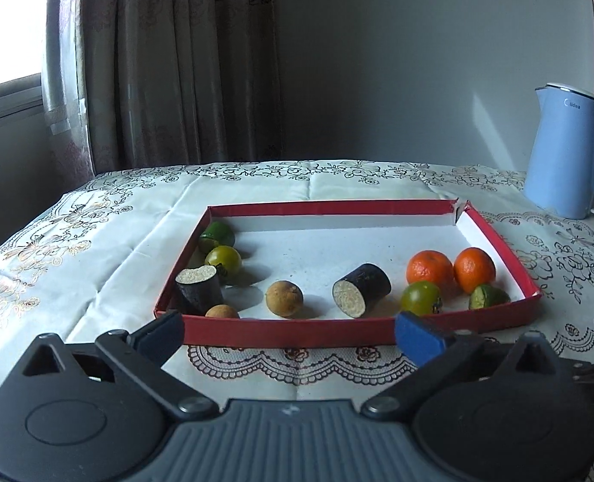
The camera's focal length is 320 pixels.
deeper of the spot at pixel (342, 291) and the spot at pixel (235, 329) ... the spot at pixel (342, 291)
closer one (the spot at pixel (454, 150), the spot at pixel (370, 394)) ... the spot at pixel (370, 394)
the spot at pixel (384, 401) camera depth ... 62 millimetres
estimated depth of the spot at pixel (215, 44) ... 848 millimetres
